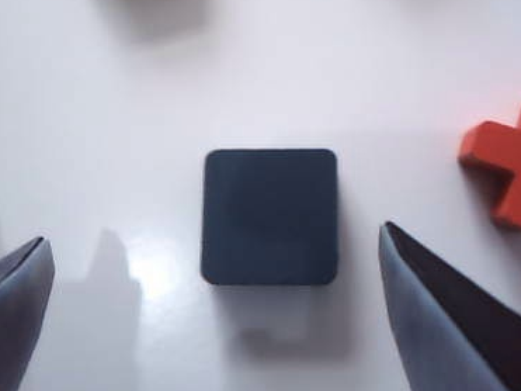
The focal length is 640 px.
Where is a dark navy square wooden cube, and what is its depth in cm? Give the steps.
Position in the image: (268, 210)
Opposite edges: (269, 151), (269, 284)
Size in the image = 284 - 151 = 133 px
Actual size ≈ 3.2 cm
Distance from the camera = focal length * actual size / size in the image = 640 * 3.2 / 133 = 15.4 cm
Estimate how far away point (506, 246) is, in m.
0.164
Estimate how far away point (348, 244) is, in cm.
16.5
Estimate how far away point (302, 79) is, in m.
0.172
